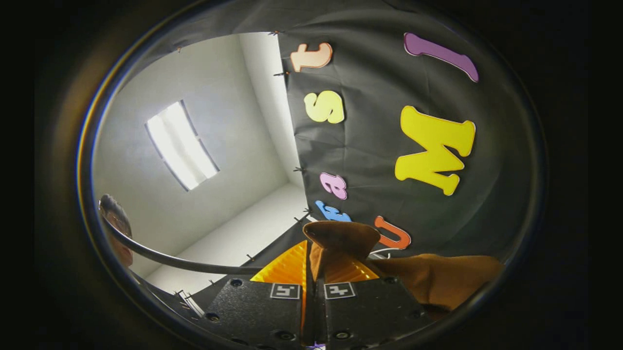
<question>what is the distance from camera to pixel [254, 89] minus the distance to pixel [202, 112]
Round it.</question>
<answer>1 ft.</answer>
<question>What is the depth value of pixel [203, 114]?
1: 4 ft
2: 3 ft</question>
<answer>1</answer>
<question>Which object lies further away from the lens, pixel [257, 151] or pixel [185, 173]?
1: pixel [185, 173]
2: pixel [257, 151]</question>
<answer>2</answer>
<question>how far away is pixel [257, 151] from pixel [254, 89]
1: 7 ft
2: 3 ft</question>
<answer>2</answer>
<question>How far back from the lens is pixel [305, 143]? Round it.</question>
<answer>3 ft.</answer>
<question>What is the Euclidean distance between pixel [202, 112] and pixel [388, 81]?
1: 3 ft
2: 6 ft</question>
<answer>2</answer>
